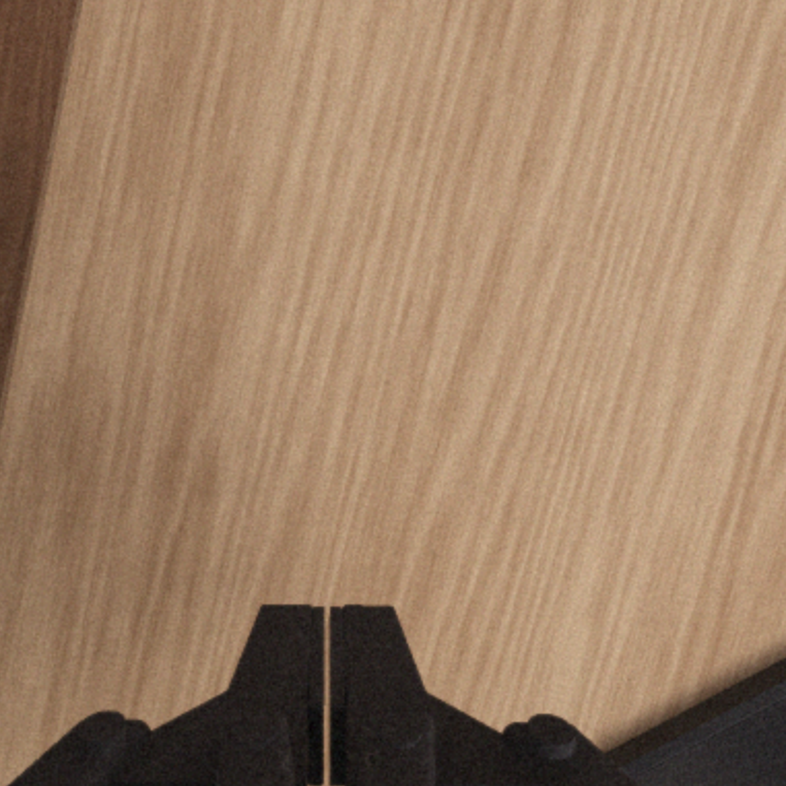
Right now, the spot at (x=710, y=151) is 11.5 cm from the gripper tips.
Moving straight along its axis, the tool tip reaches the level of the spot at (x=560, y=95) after 4.5 cm.
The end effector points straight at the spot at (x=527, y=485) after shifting 4.1 cm to the right and 0.8 cm up.
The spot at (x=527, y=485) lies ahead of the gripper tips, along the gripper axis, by 4.4 cm.
